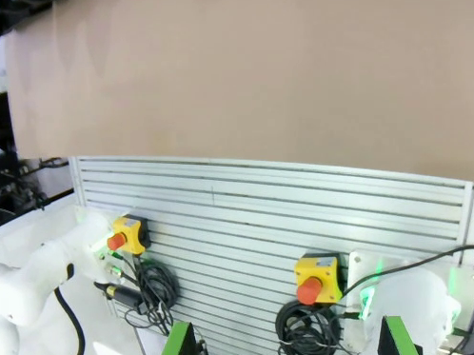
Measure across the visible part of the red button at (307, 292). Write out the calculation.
Real size: about 5.0 cm
Edges: (302, 303), (315, 278)
Apparent size = sqrt((315 - 302)^2 + (303 - 278)^2) = 28 px
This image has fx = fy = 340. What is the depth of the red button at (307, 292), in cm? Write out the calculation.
Distance = focal length * real size / apparent size = 340 * 5.0 / 28 = 60.7 cm
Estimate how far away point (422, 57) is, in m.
0.33
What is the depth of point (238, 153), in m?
0.47
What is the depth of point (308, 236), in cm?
64.2
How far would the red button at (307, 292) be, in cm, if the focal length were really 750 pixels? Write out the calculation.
Distance = focal length * real size / apparent size = 750 * 5.0 / 28 = 133.9 cm
